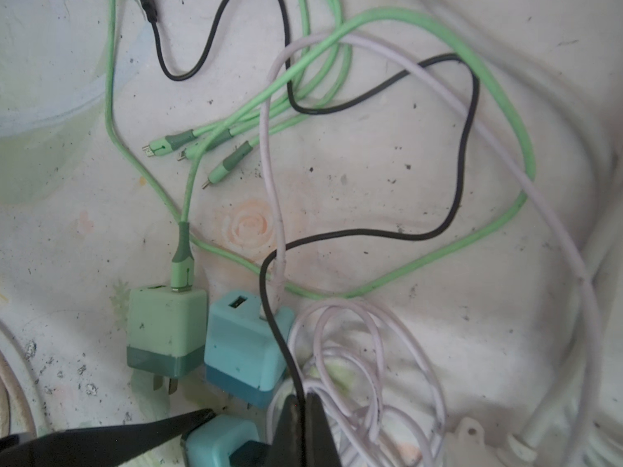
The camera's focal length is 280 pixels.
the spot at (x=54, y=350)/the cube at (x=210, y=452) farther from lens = spot at (x=54, y=350)
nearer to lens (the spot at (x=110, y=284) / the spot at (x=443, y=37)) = spot at (x=443, y=37)
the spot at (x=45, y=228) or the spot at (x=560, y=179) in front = spot at (x=560, y=179)
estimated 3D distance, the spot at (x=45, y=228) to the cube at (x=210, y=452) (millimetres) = 210
